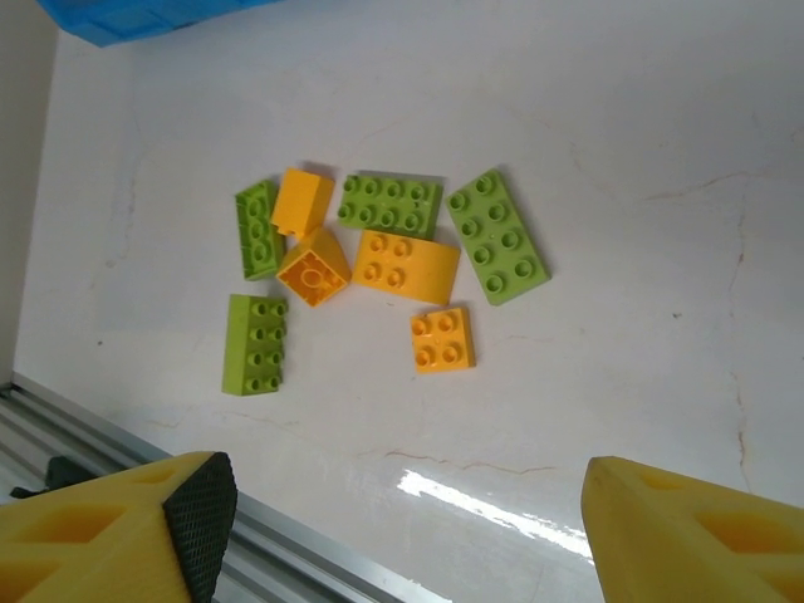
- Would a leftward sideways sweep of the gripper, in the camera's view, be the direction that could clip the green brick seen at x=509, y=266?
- No
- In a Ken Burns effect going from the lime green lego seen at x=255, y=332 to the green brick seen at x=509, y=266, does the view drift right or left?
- Right
